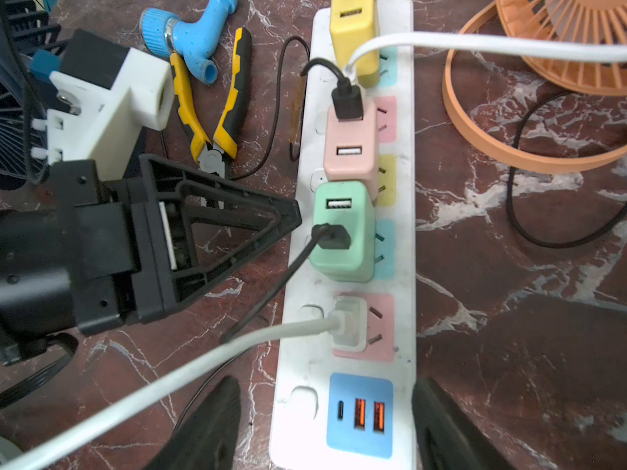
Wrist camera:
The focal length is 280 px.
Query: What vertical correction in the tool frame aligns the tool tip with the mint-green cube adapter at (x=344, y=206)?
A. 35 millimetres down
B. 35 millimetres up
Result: B
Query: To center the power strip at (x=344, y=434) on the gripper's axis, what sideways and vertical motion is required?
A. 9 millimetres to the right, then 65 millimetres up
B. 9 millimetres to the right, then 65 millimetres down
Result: B
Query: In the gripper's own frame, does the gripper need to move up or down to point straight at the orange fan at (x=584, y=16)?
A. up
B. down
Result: A
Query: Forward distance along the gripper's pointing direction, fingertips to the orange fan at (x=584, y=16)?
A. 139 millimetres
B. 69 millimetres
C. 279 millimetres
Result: A
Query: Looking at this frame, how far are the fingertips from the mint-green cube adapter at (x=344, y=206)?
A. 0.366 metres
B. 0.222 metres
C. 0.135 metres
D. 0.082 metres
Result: D
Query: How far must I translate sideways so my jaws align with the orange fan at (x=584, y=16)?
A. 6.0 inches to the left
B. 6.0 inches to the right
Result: B
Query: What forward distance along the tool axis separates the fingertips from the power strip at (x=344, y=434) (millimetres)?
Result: 23 millimetres
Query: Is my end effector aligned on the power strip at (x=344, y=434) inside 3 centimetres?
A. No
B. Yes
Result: A
